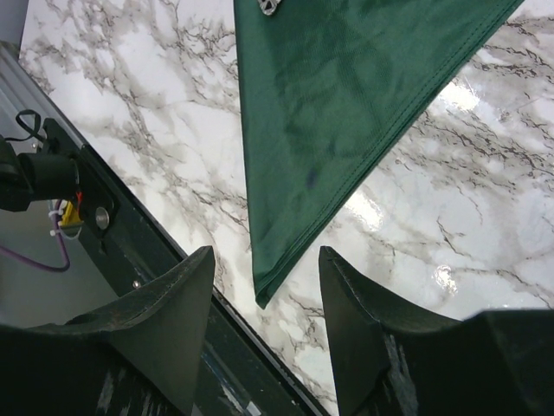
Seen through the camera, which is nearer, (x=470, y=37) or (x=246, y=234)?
(x=470, y=37)

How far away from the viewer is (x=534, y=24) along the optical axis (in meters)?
0.199

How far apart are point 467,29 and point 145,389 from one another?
25.7 cm

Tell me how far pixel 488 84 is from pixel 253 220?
0.672 ft

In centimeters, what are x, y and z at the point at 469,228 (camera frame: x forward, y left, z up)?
(23.0, -13.0, -1.3)

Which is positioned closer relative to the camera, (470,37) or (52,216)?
(470,37)

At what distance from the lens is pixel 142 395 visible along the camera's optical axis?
0.073 meters

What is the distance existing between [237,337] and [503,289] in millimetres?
248

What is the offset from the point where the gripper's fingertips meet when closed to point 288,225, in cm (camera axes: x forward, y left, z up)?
(14.9, -1.4, 0.6)

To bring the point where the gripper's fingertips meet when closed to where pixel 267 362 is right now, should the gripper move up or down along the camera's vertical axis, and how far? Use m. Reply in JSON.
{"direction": "down", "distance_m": 0.133}

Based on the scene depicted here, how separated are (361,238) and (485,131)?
11.4cm

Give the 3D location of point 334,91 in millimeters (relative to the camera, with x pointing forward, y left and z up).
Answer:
(266, -43, 93)

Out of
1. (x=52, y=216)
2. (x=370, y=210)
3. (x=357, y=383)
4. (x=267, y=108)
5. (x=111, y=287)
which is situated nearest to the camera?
(x=357, y=383)

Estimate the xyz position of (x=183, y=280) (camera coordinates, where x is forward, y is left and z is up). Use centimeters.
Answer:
(10.5, 2.9, -2.2)

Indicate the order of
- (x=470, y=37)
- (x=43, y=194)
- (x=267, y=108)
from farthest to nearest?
(x=43, y=194) > (x=267, y=108) > (x=470, y=37)

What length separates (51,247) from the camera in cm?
54.5

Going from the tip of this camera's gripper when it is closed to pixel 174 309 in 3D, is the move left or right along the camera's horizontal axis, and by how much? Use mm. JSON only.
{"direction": "left", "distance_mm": 23}

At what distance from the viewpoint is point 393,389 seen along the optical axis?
60 millimetres

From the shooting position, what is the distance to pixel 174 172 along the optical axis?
1.233ft

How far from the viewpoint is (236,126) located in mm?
323

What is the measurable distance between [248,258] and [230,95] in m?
0.158

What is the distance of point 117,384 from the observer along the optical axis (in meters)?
0.062

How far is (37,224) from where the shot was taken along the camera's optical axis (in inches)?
22.10

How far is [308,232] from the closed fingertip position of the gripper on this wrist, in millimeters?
146

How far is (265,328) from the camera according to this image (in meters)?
0.334

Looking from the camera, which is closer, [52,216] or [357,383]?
[357,383]
